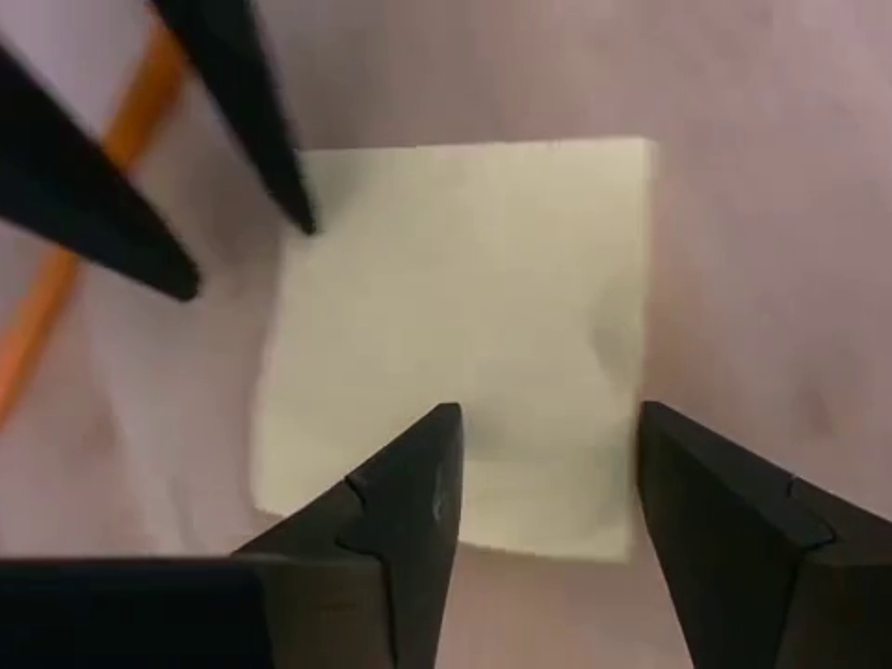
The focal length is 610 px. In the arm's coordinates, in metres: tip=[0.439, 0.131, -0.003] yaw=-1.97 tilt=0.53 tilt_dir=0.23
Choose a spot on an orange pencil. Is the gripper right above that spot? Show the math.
Orange pencil: at (153, 91)
Spot straight below the gripper: (564, 435)
Offset right in the image ≈ -0.097 m
Offset up in the image ≈ 0.077 m
Image right, in the arm's axes = (cos(yaw), sin(yaw)) = (cos(-1.97), sin(-1.97)) = (-0.389, -0.921)
Image up, in the arm's axes = (-sin(yaw), cos(yaw)) = (0.921, -0.389)
Move = offset right × image right + offset up × image up = -0.097 × (-0.389, -0.921) + 0.077 × (0.921, -0.389) = (0.109, 0.059) m
Target = tip + move = (0.439, 0.131) + (0.109, 0.059) = (0.548, 0.190) m
Length of the move = √(0.109² + 0.059²) = 0.124 m
Lined up (within 0.02 m)? 0.124 ≥ 0.02, so no
